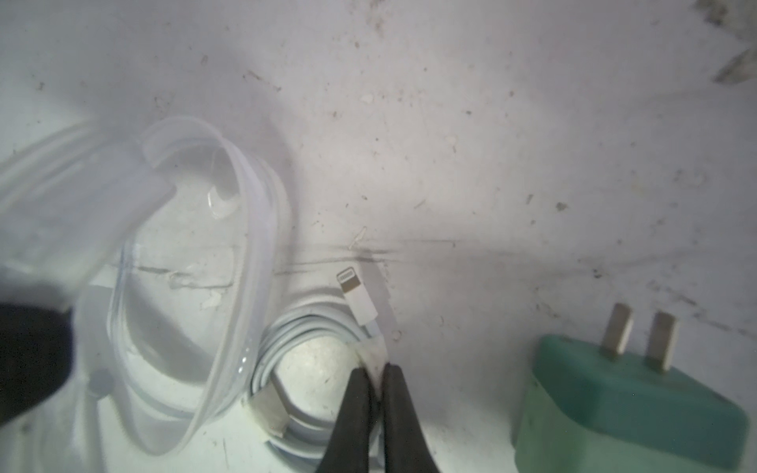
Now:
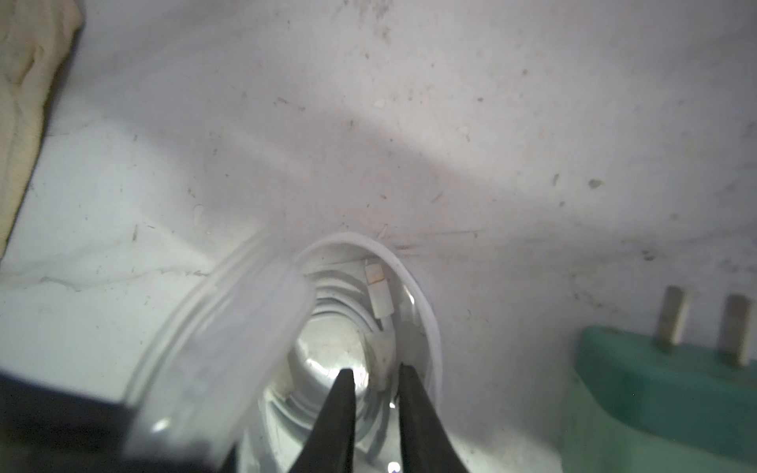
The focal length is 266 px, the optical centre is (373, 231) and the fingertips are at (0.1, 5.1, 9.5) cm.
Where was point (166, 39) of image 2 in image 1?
out of view
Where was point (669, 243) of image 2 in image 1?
[613, 264]
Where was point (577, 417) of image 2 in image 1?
[535, 417]
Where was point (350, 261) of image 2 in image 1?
[324, 262]
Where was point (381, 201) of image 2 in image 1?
[361, 202]
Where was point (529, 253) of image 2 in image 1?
[501, 265]
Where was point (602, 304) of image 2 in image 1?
[557, 314]
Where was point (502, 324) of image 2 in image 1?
[472, 331]
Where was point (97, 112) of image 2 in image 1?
out of view
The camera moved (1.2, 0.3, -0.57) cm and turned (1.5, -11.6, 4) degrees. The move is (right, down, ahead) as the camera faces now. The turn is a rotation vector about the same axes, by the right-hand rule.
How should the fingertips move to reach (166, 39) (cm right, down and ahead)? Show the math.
Match in image 1: out of view, so can't triangulate
Estimated depth ≈ 14.1 cm
Right of the camera ≈ -11.0 cm
Down from the camera ≈ -9.5 cm
From the fingertips = (right, down, depth) − fingertips = (-11.0, -9.5, 14.1) − (0.1, 5.1, 9.5) = (-11.1, -14.6, 4.6) cm
Between the fingers? no
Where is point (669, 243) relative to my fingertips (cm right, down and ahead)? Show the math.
Match in image 1: (613, 264)
Lens distortion: small
Corrected for the turn = (613, 264) rotated by (-1.5, 11.6, -4) degrees = (738, 257)
Disparity in x = 738 − 669 = 69 px
Pixels from centre = 738 − 373 = 365 px
Depth = (focal length × move right − pixels from centre × move ahead) ÷ disparity = (266 × 1.2 − 365 × (-0.57)) ÷ 69 = (319.2 − (-208.05)) ÷ 69 = 527.25 ÷ 69 = 7.6 cm
Right of the camera = (x − centre x) × depth ÷ focal length = (669 − 373) × 7.6 ÷ 266 = 8.5 cm
Down from the camera = (y − centre y) × depth ÷ focal length = (243 − 231) × 7.6 ÷ 266 = 0.3 cm
From the fingertips = (right, down, depth) − fingertips = (8.5, 0.3, 7.6) − (0.1, 5.1, 9.5) = (8.4, -4.8, -1.9) cm
Between the fingers? no
